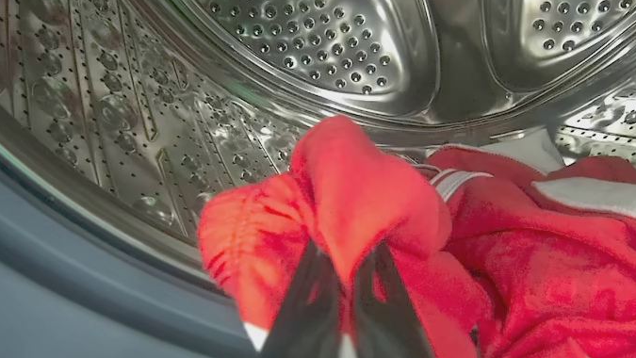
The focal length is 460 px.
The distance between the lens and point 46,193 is 15.6cm.
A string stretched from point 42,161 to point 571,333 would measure 17.7cm.
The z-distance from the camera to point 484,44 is 36.1cm.
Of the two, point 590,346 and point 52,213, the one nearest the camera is point 590,346.
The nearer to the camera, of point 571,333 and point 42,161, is point 571,333.
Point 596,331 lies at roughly 12.7cm from the camera.
